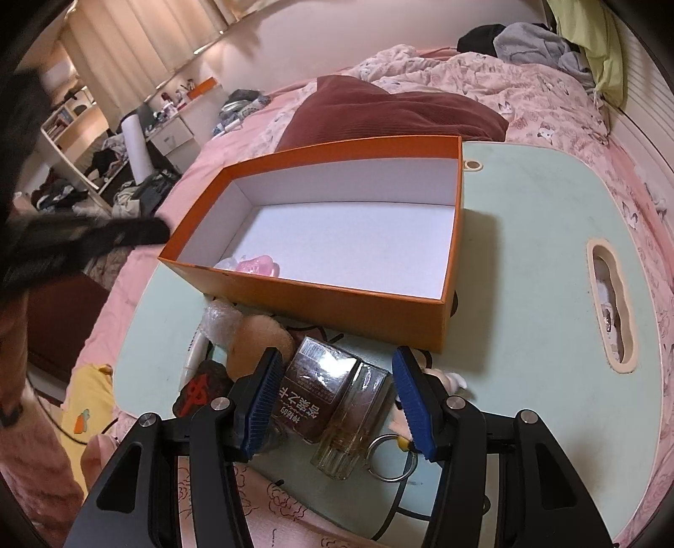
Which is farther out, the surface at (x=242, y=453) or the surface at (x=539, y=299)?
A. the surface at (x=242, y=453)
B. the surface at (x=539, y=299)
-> B. the surface at (x=539, y=299)
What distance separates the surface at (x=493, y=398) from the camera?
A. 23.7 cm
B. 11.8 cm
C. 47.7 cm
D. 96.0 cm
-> B. 11.8 cm
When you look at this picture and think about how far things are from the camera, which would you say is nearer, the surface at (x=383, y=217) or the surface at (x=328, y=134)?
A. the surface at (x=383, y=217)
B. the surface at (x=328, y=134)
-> A. the surface at (x=383, y=217)
